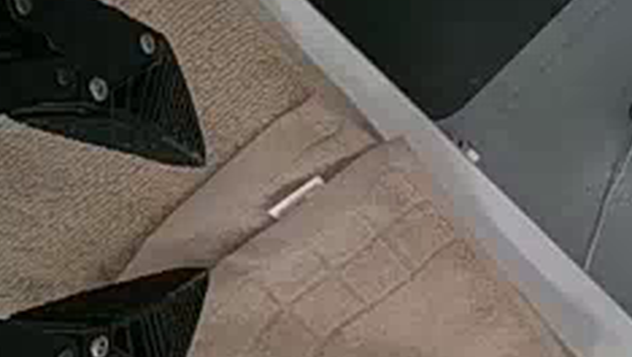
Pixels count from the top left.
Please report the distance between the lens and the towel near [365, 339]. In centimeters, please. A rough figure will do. 32 centimeters
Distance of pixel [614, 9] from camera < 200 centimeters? yes
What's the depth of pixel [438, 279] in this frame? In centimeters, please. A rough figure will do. 31 centimeters
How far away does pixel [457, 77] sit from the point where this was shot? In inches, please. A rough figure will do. 31 inches
